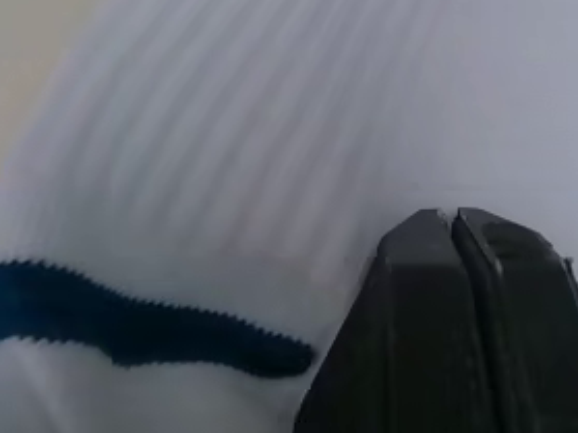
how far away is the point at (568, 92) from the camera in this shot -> 10.5 cm
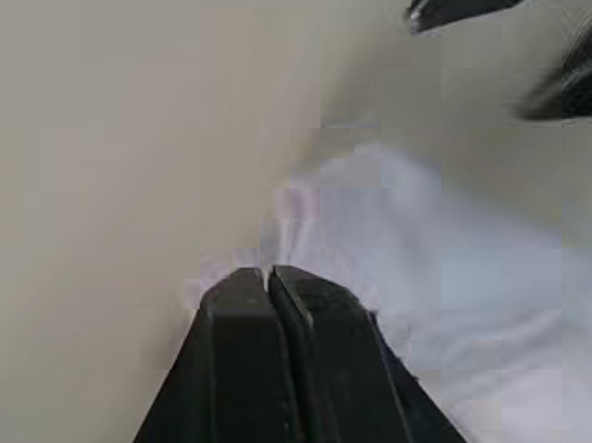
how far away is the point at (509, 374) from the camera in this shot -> 19.2 cm
